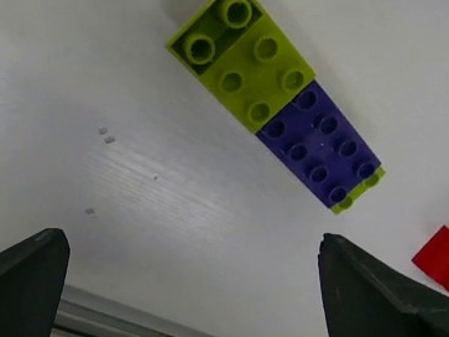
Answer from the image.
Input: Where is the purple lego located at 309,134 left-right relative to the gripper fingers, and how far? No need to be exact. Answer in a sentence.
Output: The left-right offset of the purple lego located at 309,134 with respect to the end effector is 5 cm to the right.
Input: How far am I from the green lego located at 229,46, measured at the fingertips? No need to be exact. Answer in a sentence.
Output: The green lego located at 229,46 lies roughly 7 cm from the fingertips.
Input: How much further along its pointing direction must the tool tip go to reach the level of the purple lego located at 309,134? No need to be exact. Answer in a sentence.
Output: Along where the gripper points, the separation between its tips and the purple lego located at 309,134 is 6 cm.
